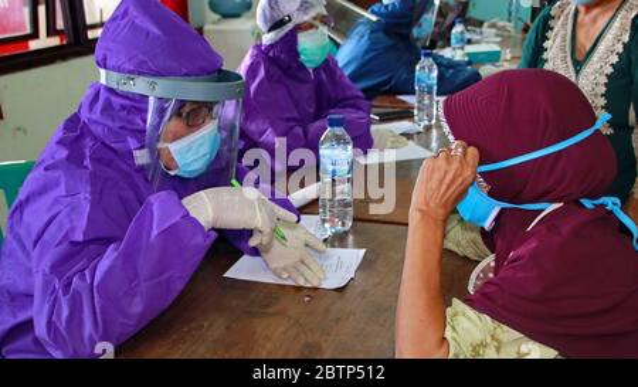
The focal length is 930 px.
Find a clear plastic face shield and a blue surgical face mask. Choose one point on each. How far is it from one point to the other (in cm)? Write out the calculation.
Clear plastic face shield: at (187, 126), depth ≈ 163.5 cm
Blue surgical face mask: at (194, 150), depth ≈ 164.6 cm
Gap in the image plane ≈ 4.4 cm
Depth gap = 164.6 − 163.5 = 1.1 cm
Straight-line distance = √(gap in the image plane² + depth gap²) = √(4.4² + 1.1²) = 4.5 cm
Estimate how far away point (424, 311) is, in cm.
135.7
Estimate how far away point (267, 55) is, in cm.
230.9
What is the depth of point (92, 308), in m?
1.393
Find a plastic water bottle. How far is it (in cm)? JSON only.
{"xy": [335, 176], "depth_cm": 201.3}
